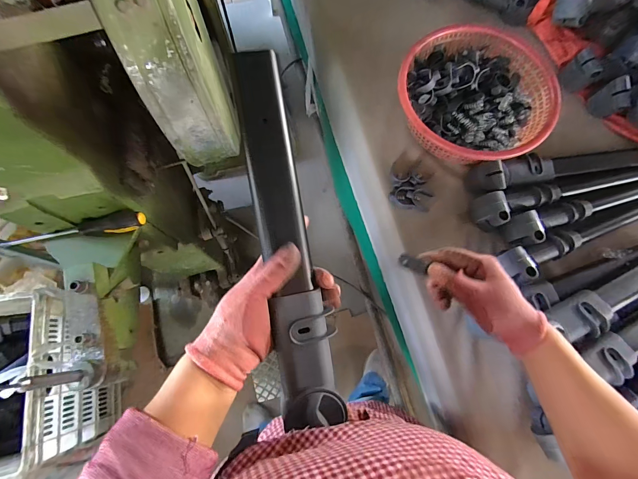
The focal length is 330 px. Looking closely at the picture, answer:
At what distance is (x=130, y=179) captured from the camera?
54.2 cm

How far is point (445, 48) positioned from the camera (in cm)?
69.7

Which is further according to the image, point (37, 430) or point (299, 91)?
point (299, 91)

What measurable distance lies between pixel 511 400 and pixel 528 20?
84.6cm

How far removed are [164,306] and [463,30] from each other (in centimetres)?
124.2

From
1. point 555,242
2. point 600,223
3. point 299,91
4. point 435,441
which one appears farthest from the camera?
point 299,91

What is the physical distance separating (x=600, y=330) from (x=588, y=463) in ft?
0.893

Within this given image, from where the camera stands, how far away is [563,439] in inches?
13.04

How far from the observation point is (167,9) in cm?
33.1

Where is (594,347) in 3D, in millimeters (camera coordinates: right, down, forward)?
(428, 168, 506)

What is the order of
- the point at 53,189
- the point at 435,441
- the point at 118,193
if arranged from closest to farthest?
1. the point at 435,441
2. the point at 53,189
3. the point at 118,193

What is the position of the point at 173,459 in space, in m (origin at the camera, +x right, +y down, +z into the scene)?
(-0.113, 0.171, 0.252)

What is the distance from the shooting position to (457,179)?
0.680m

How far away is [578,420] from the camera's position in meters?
0.322

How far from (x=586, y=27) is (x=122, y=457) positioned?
1.175 metres

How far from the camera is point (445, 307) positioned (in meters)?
0.406

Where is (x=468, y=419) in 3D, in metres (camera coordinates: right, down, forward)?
(0.254, 0.306, 0.553)

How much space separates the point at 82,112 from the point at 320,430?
529mm

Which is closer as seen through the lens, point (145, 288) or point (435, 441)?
point (435, 441)

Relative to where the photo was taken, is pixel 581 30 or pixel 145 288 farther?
pixel 145 288

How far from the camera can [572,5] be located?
0.696 metres

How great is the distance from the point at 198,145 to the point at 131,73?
12.3 cm

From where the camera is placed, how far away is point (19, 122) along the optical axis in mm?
359
